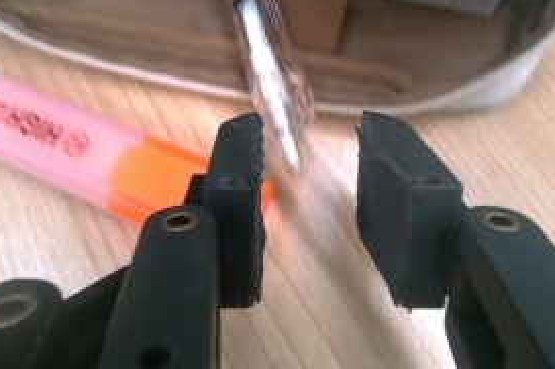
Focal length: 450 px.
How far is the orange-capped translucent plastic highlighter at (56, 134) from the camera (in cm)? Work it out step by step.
Actual size ≈ 2.3 cm
Edge pixels: (39, 179), (69, 105)
Size in pixels = √((69 - 39)² + (179 - 105)²) = 80 px
Depth = focal length · actual size / size in pixels = 450 · 2.3 / 80 = 12.9 cm
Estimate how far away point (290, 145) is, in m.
0.115
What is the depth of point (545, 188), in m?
0.125
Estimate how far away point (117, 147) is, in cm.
12.6
